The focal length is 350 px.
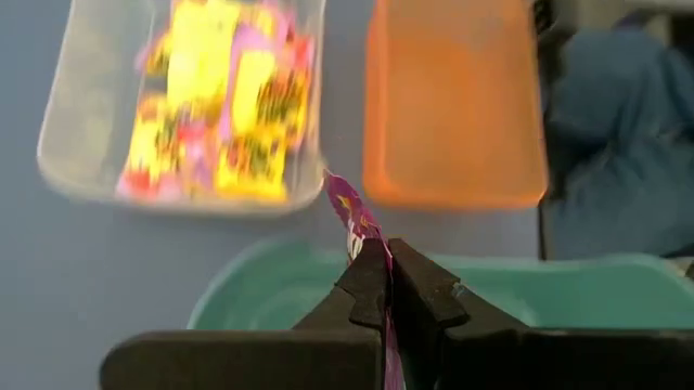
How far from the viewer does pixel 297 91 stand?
250mm

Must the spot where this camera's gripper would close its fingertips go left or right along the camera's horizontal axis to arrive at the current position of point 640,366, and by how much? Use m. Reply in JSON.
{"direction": "right", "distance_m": 0.019}

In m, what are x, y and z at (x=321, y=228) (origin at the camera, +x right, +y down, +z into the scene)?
(-0.022, 0.024, 0.279)

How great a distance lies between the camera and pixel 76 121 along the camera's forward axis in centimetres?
24.4

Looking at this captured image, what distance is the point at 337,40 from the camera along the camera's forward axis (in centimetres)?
31.6

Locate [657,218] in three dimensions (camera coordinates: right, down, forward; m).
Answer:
(0.592, 0.039, 0.668)

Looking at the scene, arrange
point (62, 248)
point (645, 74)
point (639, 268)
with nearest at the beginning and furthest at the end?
point (639, 268) → point (62, 248) → point (645, 74)

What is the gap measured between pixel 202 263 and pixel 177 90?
122 mm

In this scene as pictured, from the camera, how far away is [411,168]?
0.31 m

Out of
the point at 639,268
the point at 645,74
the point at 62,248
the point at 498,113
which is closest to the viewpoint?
the point at 639,268

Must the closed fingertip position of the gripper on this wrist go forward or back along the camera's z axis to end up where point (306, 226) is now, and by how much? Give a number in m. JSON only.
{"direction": "forward", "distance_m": 0.166}

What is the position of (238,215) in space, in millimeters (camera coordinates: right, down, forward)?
(-80, 12, 253)

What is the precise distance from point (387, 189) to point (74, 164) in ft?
0.70

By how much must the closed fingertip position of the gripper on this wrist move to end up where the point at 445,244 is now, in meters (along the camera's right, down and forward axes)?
(0.072, 0.021, 0.194)

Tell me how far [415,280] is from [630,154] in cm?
83.0

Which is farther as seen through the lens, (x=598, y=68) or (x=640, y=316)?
(x=598, y=68)

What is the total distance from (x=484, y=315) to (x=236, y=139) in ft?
0.70

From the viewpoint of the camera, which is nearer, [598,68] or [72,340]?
[72,340]

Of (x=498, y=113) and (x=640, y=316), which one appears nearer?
(x=640, y=316)

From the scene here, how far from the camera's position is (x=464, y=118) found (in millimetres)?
334

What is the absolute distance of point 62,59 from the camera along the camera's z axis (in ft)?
0.81

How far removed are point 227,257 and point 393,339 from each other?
0.20 m

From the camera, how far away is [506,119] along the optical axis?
287 mm

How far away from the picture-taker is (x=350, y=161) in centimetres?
29.6

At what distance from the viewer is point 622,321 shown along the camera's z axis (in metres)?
0.23

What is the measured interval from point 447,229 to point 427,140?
82mm

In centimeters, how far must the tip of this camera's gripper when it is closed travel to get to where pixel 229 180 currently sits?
15.3
